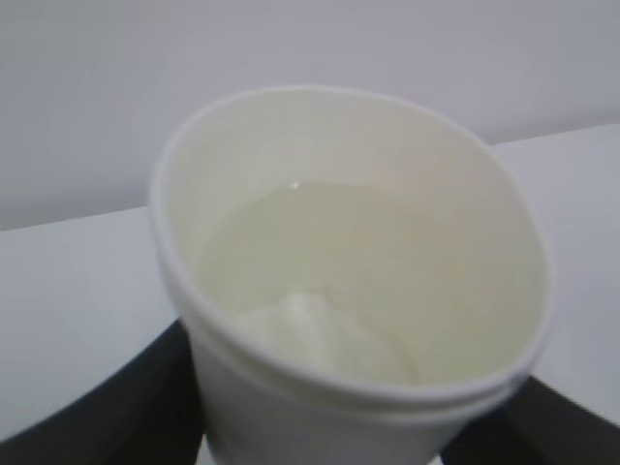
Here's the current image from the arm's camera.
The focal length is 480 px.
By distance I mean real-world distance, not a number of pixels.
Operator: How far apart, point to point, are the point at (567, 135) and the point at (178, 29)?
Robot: 13.3 inches
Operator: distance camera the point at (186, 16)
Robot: 10.9 inches
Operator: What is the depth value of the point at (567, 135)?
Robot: 16.7 inches
